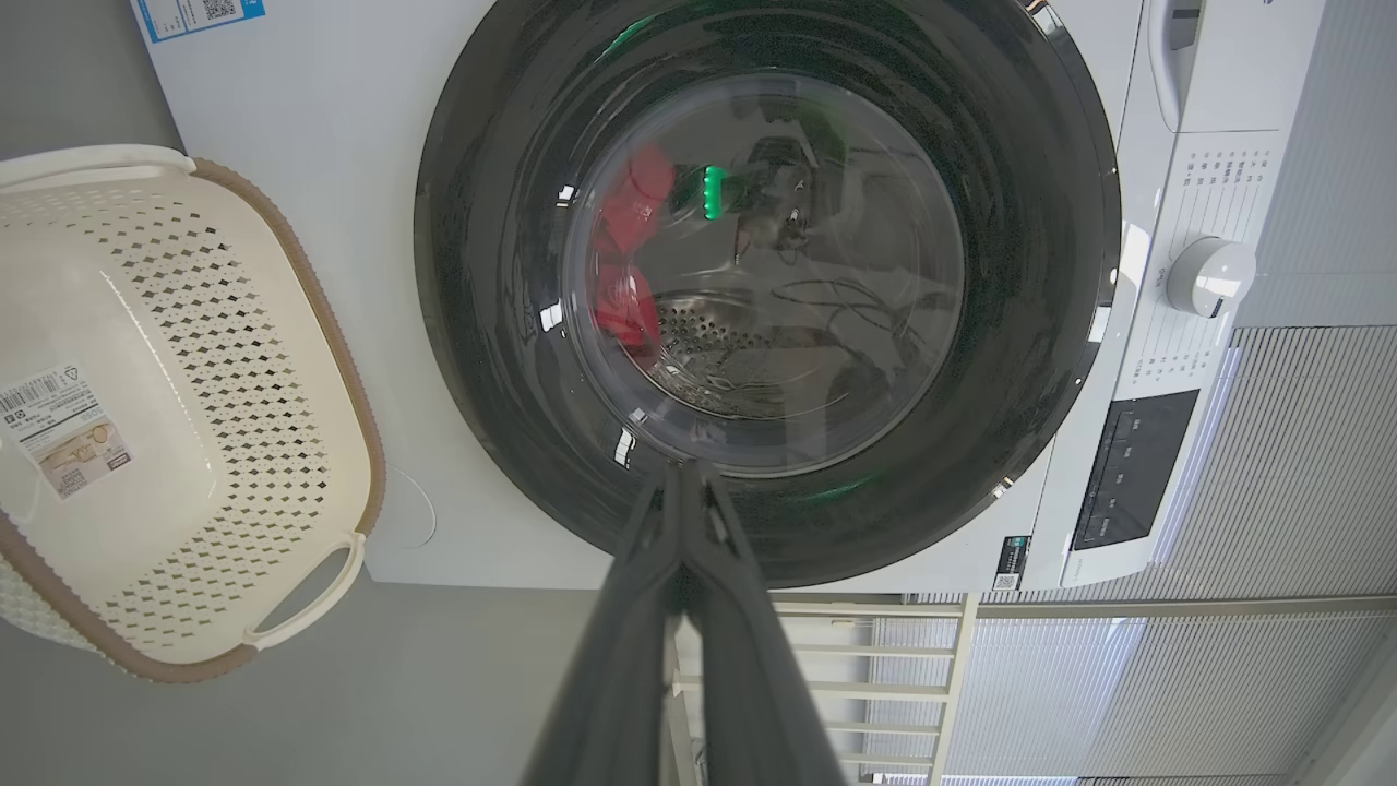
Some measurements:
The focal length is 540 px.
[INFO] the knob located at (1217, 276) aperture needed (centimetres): 4.7
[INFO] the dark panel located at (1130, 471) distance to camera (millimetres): 406
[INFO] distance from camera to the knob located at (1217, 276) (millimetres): 333
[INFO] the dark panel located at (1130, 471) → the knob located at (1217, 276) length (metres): 0.156
